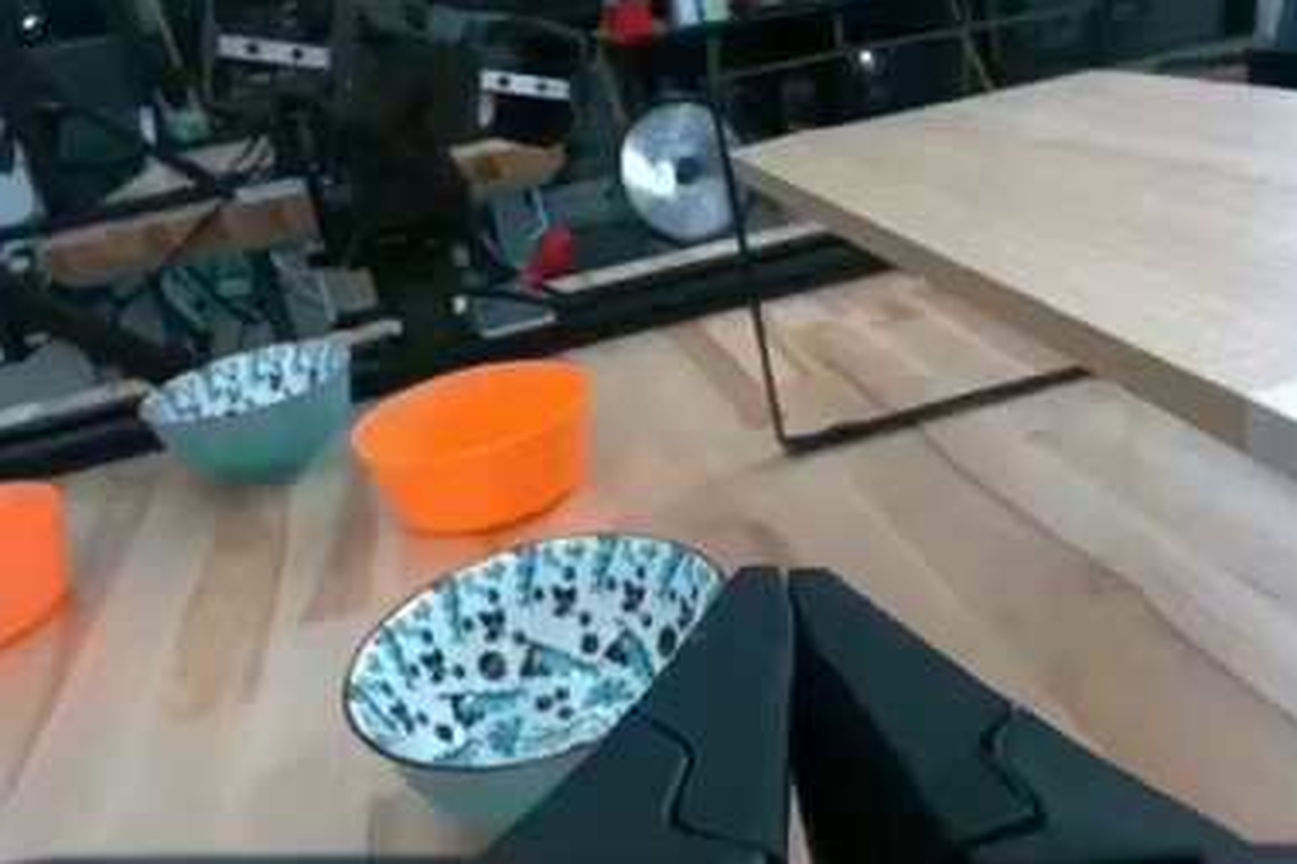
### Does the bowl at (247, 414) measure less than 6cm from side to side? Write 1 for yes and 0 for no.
0

